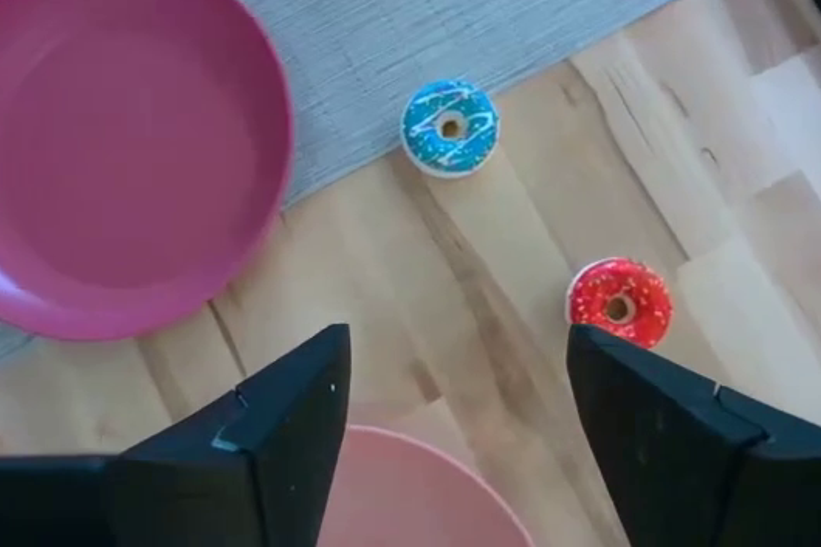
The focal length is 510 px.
If the robot finishes with the blue donut at (450, 127) and moves on to the red donut at (618, 301), is its sideways motion in the image to the left or right?
Answer:
right
Does the left half of the photo contain more or less of the red plate at (109, 104) than the right half?
Answer:
more
From the camera's view, which side of the red donut at (618, 301), left or right, is farther from the gripper?
Answer:
right
Should the camera swing right or left to bring the red plate at (109, 104) toward the centre of the view?
Answer:
left
